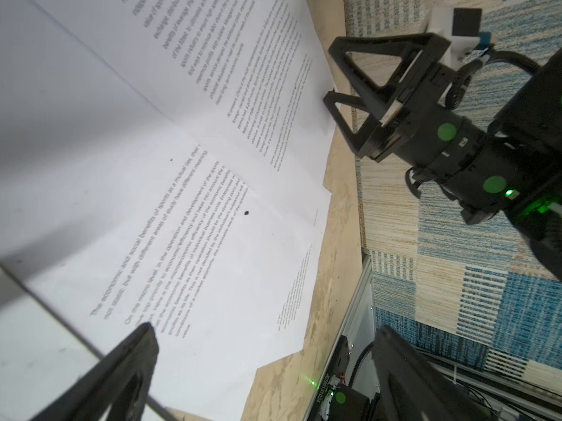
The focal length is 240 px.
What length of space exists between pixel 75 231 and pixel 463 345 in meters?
0.78

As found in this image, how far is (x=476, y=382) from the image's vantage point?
0.59 metres

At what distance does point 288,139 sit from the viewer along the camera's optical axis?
0.24 meters

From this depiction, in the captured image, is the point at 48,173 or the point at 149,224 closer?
the point at 48,173

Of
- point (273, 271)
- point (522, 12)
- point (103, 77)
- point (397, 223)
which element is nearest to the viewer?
point (103, 77)

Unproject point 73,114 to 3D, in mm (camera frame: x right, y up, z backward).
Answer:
(-94, 40, -102)

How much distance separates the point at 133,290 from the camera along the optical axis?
13.0cm

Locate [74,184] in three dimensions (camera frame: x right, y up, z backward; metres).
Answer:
(-0.095, 0.011, -0.104)

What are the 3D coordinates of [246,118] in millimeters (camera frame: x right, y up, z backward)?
(-29, 71, -189)

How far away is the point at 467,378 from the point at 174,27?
0.85 m

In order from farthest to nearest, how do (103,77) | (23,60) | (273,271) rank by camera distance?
(273,271)
(103,77)
(23,60)

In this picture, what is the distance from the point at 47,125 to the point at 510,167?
32.5 cm

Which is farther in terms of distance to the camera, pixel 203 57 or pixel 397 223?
pixel 397 223

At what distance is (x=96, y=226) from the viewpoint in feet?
0.37

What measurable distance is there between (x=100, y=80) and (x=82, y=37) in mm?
17

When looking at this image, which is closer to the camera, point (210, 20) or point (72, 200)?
point (72, 200)

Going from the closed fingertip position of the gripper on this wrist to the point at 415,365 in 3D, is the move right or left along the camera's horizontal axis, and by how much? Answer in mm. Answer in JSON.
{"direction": "right", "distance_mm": 47}

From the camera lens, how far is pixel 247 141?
19.3 centimetres

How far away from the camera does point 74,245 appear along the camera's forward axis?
0.350 ft

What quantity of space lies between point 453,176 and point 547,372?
59.3cm

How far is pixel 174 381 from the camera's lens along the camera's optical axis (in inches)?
6.19

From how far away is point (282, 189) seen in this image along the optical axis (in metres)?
0.24

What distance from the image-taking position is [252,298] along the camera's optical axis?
0.22 metres

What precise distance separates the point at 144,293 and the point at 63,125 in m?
0.09

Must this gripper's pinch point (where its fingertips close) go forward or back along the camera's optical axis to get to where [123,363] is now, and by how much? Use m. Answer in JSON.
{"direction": "back", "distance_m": 0.030}

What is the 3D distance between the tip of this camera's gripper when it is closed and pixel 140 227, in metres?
0.09

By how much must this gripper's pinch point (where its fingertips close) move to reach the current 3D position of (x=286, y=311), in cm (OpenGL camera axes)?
(1.0, -5.9, -17.5)
